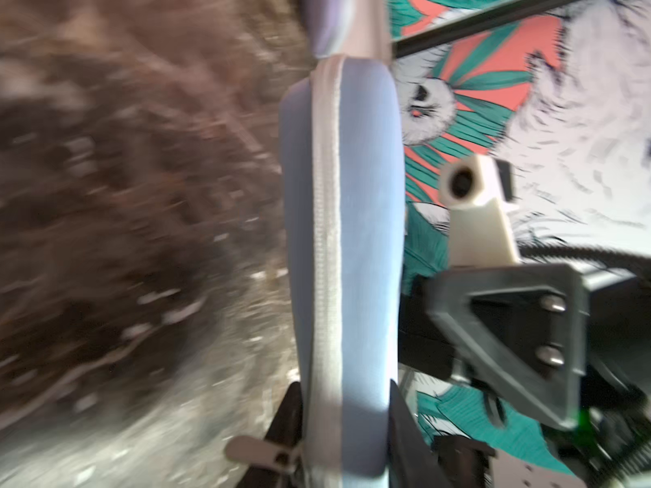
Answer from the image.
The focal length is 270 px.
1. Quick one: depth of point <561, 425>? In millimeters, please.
113 mm
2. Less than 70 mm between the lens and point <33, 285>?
No
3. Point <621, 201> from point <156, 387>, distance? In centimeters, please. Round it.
78 cm
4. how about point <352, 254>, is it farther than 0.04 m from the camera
Yes
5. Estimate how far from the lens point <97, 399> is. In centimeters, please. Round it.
11 cm
